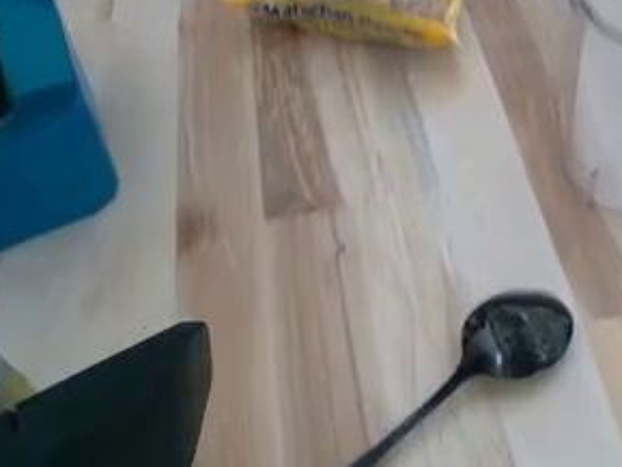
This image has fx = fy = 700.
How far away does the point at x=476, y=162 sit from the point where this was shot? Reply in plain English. Somewhere near 34.8cm.
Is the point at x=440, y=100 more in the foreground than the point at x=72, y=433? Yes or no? no
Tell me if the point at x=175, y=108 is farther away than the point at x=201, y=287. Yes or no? yes
